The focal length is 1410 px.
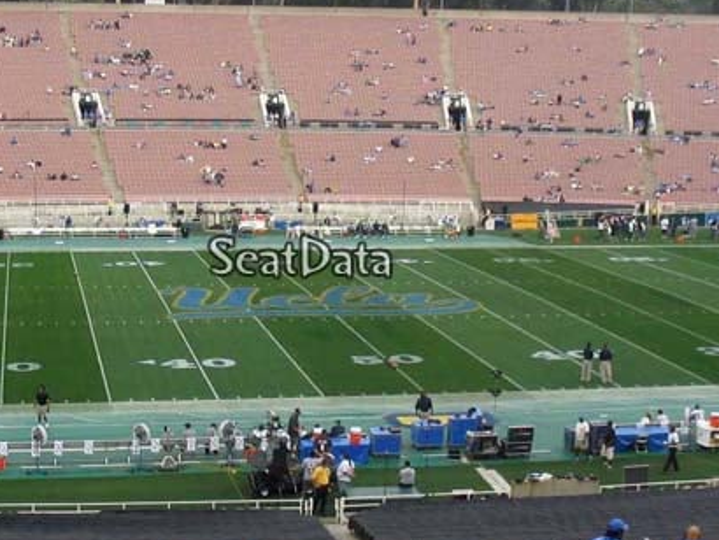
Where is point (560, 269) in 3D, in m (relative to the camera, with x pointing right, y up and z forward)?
(6.88, 0.03, 48.82)

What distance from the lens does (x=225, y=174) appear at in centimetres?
6443

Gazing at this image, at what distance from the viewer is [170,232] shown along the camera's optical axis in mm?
55867

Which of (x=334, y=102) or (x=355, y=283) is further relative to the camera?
(x=334, y=102)

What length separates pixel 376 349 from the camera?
1398 inches

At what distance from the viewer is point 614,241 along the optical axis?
56.2m

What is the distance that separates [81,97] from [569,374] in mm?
41546

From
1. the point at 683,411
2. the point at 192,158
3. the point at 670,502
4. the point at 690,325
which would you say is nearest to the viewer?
the point at 670,502

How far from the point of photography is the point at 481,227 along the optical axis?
60734 mm

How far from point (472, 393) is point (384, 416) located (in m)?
2.95

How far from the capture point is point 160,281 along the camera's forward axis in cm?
4462

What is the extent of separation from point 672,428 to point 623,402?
3644 mm

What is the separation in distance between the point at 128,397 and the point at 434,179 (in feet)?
121

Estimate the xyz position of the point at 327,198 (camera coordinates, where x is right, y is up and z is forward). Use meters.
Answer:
(-1.46, 3.18, 63.08)

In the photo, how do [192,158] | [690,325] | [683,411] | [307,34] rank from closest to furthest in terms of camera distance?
[683,411] → [690,325] → [192,158] → [307,34]

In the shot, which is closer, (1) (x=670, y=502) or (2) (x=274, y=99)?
(1) (x=670, y=502)

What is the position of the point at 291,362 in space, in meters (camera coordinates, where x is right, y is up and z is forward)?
(-1.63, -2.22, 34.06)

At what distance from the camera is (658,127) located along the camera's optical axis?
7207cm

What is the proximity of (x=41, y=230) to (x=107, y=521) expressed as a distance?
118 ft

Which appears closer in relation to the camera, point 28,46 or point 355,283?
point 355,283

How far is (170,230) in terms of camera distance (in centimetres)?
5599

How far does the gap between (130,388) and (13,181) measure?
32.4m

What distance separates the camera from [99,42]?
74.4 m
